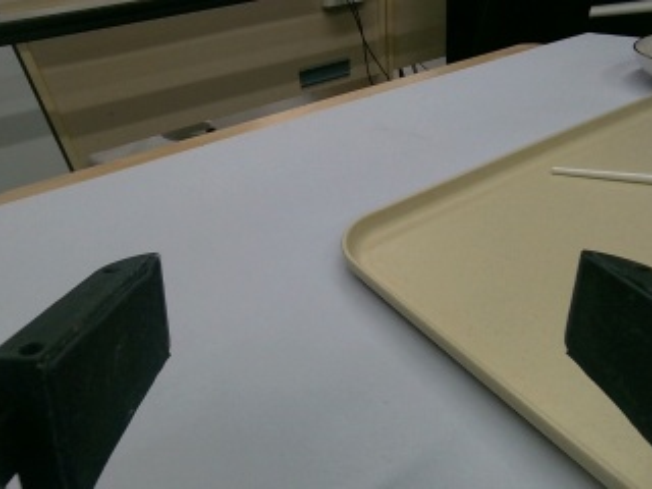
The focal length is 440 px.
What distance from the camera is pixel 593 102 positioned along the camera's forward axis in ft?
1.364

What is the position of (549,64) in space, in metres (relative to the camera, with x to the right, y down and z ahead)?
(0.270, -0.219, 0.538)

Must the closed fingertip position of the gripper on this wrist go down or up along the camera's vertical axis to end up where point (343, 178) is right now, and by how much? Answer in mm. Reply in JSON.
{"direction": "up", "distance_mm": 58}

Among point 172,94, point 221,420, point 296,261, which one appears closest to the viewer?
point 221,420

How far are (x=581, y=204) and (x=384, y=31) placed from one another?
149.0cm

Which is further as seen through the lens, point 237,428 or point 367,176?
point 367,176

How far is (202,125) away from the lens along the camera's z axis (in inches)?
55.47

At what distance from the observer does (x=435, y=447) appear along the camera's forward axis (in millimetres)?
156

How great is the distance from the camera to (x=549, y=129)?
37.4 centimetres

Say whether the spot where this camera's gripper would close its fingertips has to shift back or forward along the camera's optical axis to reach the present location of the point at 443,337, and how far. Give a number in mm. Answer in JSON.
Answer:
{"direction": "forward", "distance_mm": 72}

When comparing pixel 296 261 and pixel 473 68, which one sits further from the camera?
pixel 473 68

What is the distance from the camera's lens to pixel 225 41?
1.319 metres

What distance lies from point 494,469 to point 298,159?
0.927ft

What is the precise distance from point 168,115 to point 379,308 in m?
1.295

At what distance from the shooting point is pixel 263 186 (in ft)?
1.119

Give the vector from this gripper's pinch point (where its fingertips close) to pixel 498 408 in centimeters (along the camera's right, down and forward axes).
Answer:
(5.7, 5.4, 5.3)

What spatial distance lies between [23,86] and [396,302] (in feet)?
4.046

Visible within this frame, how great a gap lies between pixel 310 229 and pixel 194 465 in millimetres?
159

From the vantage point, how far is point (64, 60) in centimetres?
113.9

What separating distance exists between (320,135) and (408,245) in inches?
7.88

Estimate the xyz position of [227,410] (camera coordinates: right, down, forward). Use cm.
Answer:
(-4.0, 6.7, 17.7)

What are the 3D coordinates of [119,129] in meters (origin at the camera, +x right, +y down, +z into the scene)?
(-0.607, -0.337, 1.280)

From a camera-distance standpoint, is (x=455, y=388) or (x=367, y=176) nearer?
(x=455, y=388)

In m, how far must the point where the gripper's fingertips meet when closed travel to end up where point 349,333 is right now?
0.099

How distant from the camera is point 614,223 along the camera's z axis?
0.253m

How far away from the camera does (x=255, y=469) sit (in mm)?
156

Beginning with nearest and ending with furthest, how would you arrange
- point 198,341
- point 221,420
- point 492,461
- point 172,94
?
1. point 492,461
2. point 221,420
3. point 198,341
4. point 172,94
